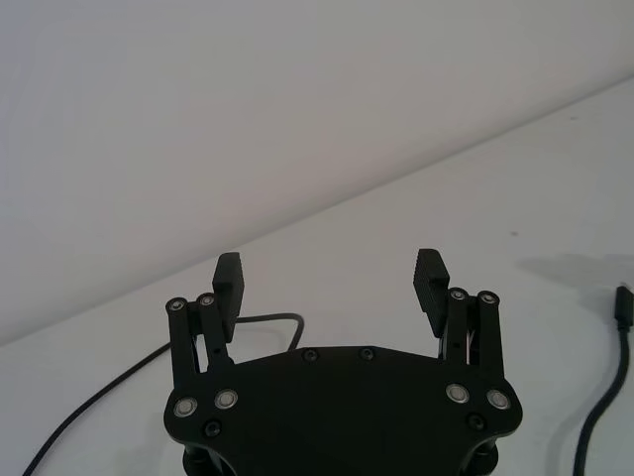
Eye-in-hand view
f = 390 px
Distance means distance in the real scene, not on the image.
the spot at (191,119) / the spot at (136,30) distance	9.4cm
the spot at (307,397) distance to camera	10.7cm
foreground pick, the spot at (289,414) vs the spot at (136,30)	The spot at (289,414)
